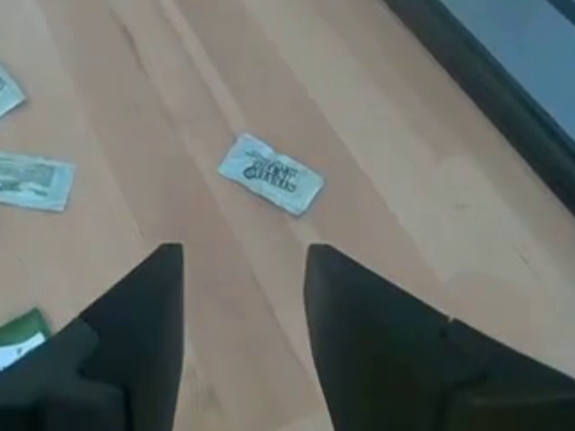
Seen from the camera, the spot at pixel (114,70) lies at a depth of 38.1 centimetres.
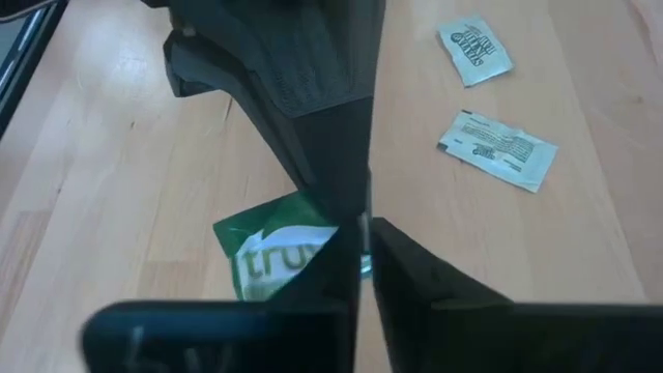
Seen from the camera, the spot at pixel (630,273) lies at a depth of 16.4 centimetres.
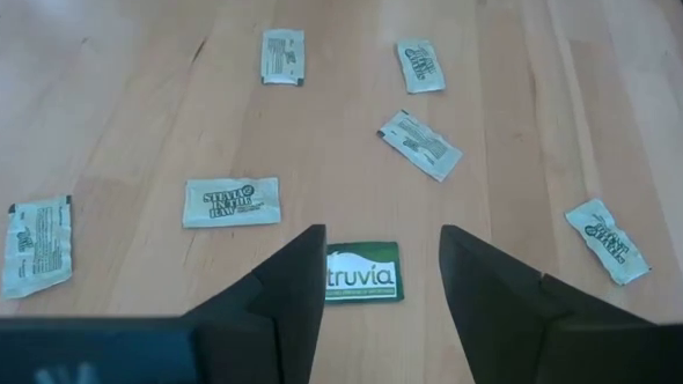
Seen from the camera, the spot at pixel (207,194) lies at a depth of 25.3 centimetres.
